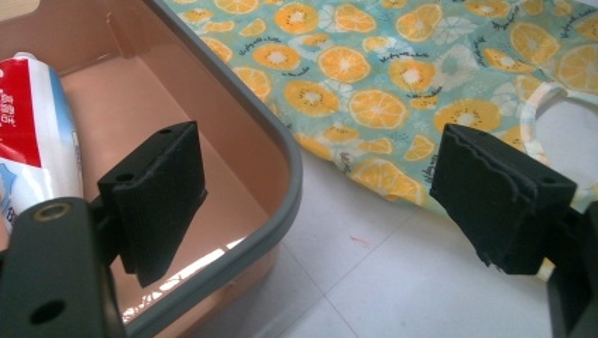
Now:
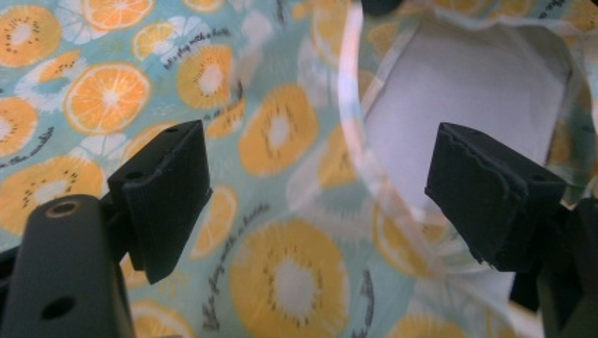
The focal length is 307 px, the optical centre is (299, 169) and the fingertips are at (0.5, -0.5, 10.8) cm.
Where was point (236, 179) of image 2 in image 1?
[430, 132]
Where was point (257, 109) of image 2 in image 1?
[448, 104]
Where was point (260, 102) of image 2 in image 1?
[451, 101]
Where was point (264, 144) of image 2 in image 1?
[453, 122]
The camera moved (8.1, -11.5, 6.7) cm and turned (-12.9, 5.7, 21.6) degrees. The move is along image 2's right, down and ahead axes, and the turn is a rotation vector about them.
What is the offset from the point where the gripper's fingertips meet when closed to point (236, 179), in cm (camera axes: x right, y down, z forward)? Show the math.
In image 1: (430, 132)
Lens distortion: small
Corrected for the turn = (430, 132) rotated by (12.9, -5.7, -21.6) degrees = (367, 20)
Disparity in y = 20 − 179 = -159 px
Pixels from centre = 20 − 169 = -149 px
Depth = (focal length × move down − pixels from centre × move ahead) / disparity = (307 × (-11.5) − (-149) × 6.7) / (-159) = (-3530.5 − (-998.3)) / (-159) = -2532.2 / (-159) = 15.9 cm
Right of the camera = (x − centre x) × depth / focal length = (236 − 299) × 15.9 / 307 = -3.3 cm
Down from the camera = (y − centre y) × depth / focal length = (179 − 169) × 15.9 / 307 = 0.5 cm
From the fingertips = (right, down, depth) − fingertips = (-3.3, 0.5, 15.9) − (0.5, -0.5, 10.8) = (-3.8, 1.0, 5.1) cm
Between the fingers? no
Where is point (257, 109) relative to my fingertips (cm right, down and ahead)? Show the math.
In image 1: (448, 104)
Lens distortion: small
Corrected for the turn = (448, 104) rotated by (12.9, -5.7, -21.6) degrees = (376, -17)
Disparity in y = -17 − 109 = -126 px
Pixels from centre = -17 − 169 = -186 px
Depth = (focal length × move down − pixels from centre × move ahead) / disparity = (307 × (-11.5) − (-186) × 6.7) / (-126) = (-3530.5 − (-1246.2)) / (-126) = -2284.3 / (-126) = 18.1 cm
Right of the camera = (x − centre x) × depth / focal length = (257 − 299) × 18.1 / 307 = -2.5 cm
Down from the camera = (y − centre y) × depth / focal length = (109 − 169) × 18.1 / 307 = -3.5 cm
From the fingertips = (right, down, depth) − fingertips = (-2.5, -3.5, 18.1) − (0.5, -0.5, 10.8) = (-3.0, -3.0, 7.3) cm
Between the fingers? no
